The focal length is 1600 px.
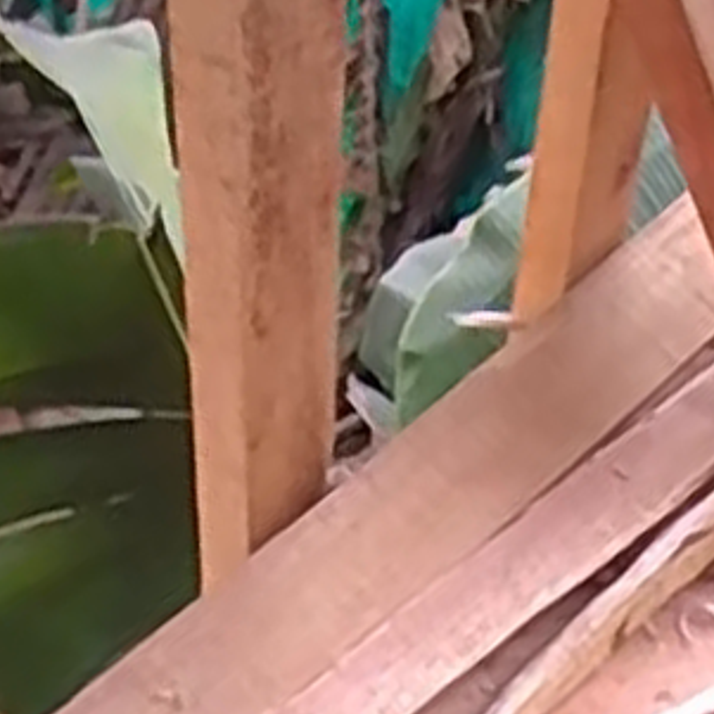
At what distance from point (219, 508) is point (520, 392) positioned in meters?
0.147

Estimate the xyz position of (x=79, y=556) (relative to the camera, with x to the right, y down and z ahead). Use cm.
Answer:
(-20.1, 14.4, 116.0)

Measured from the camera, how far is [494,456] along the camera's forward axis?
685 millimetres

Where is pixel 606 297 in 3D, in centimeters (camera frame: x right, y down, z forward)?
(11.6, -2.8, 74.9)

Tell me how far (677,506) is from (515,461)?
0.071m

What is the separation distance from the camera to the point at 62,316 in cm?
86.8

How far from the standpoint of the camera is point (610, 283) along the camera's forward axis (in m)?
0.755

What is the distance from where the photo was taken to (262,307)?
0.597m

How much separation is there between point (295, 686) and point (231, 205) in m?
0.183

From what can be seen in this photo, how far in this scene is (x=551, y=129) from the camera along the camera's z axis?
71.2 cm

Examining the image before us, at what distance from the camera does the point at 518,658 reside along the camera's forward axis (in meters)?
0.648

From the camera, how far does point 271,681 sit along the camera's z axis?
1.983 ft

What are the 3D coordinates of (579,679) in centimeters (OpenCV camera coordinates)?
(8.9, 12.8, 64.5)

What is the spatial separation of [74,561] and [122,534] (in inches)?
1.55

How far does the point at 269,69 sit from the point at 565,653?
0.874ft

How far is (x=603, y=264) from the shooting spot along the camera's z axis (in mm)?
763

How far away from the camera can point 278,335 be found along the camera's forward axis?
617 millimetres
